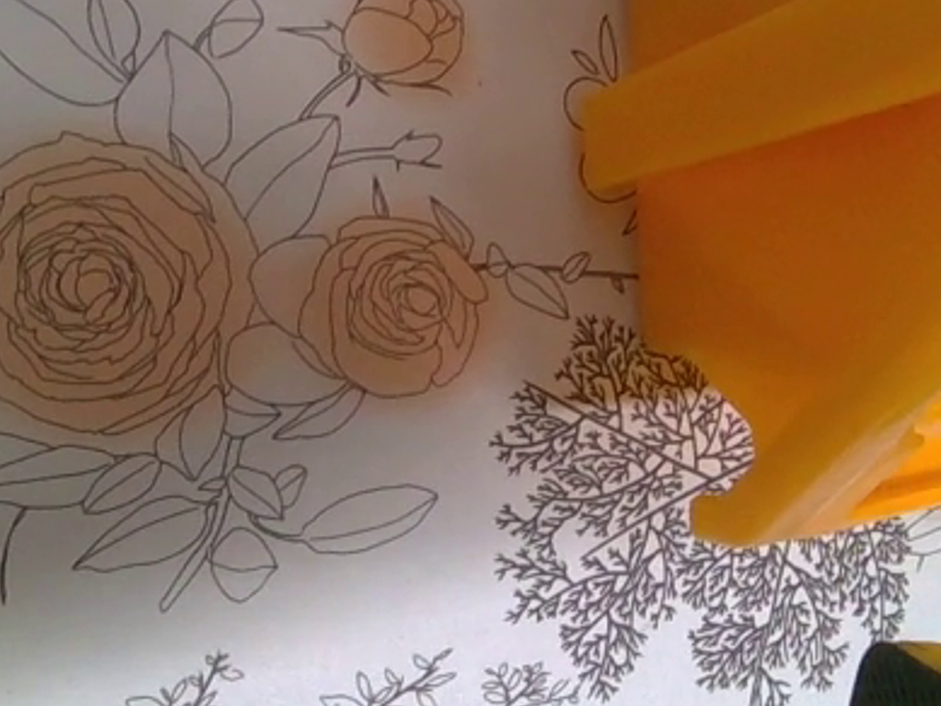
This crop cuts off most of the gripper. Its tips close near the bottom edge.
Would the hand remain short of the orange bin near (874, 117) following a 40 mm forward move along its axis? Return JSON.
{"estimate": false}
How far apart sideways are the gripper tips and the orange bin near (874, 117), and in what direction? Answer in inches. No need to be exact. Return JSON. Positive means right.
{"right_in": 2}
